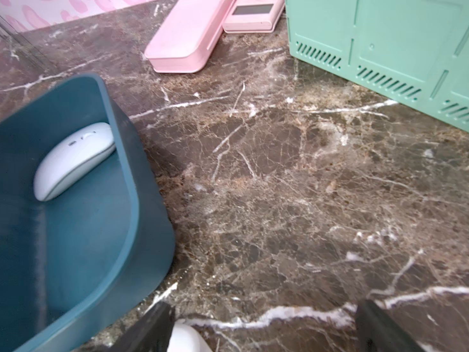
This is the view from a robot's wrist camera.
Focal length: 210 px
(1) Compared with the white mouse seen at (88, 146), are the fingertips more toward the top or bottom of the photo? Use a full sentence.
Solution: The fingertips are nearer the bottom of the photo than the white mouse seen at (88, 146).
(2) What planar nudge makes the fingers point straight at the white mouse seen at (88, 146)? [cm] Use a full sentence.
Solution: Move 20.3 centimetres to the left and 2.1 centimetres up to align with the white mouse.
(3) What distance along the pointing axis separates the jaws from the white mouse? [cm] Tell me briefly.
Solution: The white mouse is 18.0 centimetres ahead.
